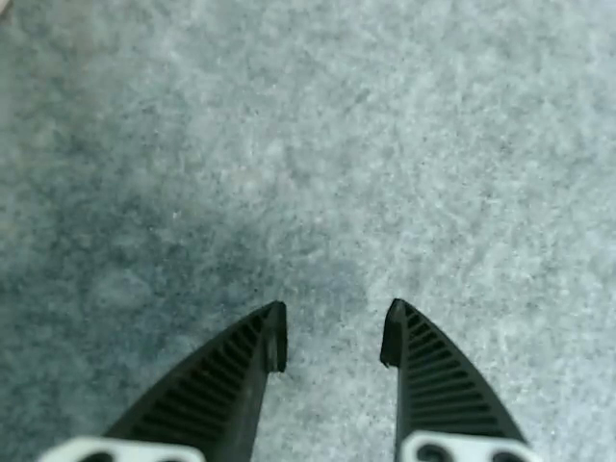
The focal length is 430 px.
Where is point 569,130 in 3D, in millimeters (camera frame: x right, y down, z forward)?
(90, -37, 158)

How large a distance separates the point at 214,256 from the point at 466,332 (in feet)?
0.280

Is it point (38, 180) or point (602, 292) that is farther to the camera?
point (602, 292)

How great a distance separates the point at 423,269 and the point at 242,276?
0.059 meters

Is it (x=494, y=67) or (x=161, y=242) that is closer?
(x=161, y=242)

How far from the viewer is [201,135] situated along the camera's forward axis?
0.137 meters

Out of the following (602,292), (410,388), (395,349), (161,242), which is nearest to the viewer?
(410,388)

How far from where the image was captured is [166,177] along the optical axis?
0.134 m

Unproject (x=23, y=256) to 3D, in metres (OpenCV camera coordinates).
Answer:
(-0.085, 0.007, 0.125)

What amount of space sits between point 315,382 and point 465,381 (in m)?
0.056

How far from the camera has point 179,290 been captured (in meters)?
0.132

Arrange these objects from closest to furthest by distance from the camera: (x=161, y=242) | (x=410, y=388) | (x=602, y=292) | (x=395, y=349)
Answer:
(x=410, y=388)
(x=395, y=349)
(x=161, y=242)
(x=602, y=292)

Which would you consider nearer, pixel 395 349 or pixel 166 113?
pixel 395 349

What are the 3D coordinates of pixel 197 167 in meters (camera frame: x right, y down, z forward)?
(-0.038, -0.020, 0.136)

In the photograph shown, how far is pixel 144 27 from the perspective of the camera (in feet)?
0.456

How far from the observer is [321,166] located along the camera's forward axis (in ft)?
0.466

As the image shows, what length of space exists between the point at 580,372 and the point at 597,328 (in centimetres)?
1.6

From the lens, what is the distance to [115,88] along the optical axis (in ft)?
0.442

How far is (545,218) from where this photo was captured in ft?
0.501

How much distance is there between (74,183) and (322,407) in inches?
3.97

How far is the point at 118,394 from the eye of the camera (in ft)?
0.414

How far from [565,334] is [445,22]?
4.58 inches

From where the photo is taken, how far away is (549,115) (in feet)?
0.516
